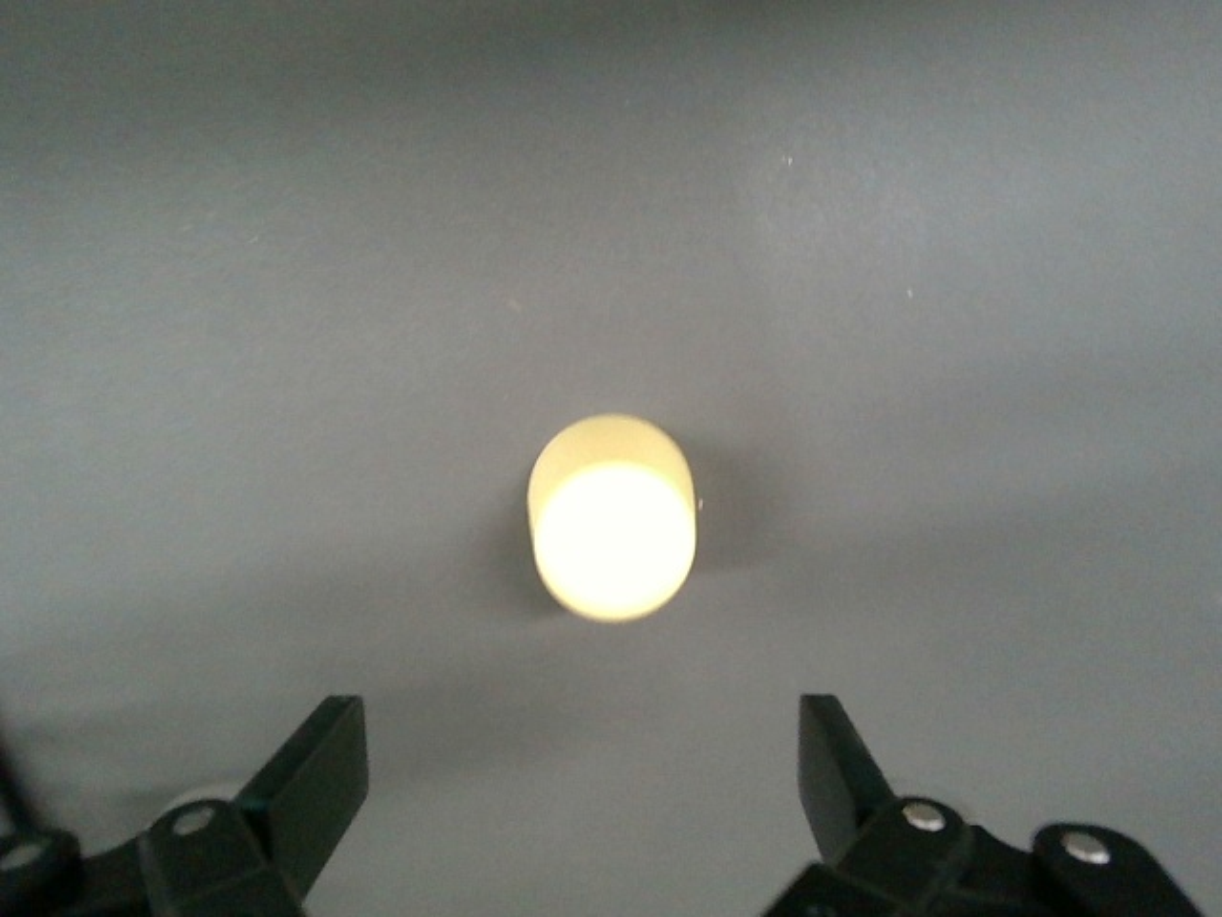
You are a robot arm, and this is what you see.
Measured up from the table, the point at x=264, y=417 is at 0.0 in.
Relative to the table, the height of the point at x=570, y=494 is 3.1 in.
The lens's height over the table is 13.3 in.
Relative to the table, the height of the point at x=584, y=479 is 3.1 in.
